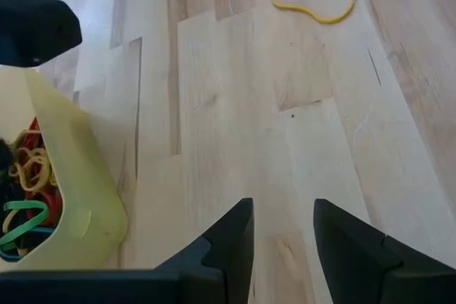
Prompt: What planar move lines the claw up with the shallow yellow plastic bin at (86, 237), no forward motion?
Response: 12.4 cm to the left and 5.5 cm down in the gripper frame.

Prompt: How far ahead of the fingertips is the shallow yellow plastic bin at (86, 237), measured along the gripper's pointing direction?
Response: 6.1 cm or so.

